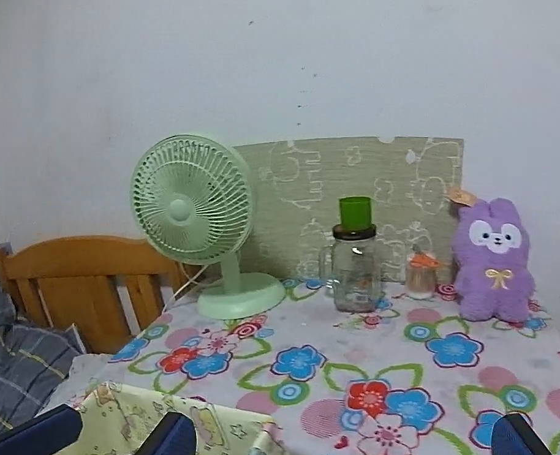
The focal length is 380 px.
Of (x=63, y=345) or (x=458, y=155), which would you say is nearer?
(x=458, y=155)

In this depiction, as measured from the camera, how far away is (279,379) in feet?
1.528

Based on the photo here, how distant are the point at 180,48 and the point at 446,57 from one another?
539 millimetres

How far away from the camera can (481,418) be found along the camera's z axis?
1.084ft

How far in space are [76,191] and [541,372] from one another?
1.124 metres

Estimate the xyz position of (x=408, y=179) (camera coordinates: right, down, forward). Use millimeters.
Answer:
(234, -95, 671)

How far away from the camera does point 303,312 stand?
64.1 centimetres

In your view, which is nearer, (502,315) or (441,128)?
(502,315)

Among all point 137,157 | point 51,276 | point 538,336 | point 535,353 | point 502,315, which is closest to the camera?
point 535,353

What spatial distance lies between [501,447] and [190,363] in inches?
20.05

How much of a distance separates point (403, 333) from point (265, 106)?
49.7cm

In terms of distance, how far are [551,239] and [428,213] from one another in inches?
9.95

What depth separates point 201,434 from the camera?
0.294m

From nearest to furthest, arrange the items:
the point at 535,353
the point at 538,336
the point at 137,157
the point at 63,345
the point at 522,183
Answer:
1. the point at 535,353
2. the point at 538,336
3. the point at 522,183
4. the point at 137,157
5. the point at 63,345

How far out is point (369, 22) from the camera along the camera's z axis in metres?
0.616

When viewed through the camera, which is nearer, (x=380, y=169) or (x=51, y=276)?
(x=380, y=169)

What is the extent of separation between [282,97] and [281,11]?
18.4 cm

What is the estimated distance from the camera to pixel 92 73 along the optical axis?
33.25 inches

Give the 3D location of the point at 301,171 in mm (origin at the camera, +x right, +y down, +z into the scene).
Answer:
(39, -111, 739)

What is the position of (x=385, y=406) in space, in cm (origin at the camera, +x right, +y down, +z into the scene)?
(11.8, 20.3, 38.2)

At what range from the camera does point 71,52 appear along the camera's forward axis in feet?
2.800

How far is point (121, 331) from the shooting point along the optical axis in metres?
1.001

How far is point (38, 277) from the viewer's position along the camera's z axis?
1.081 metres
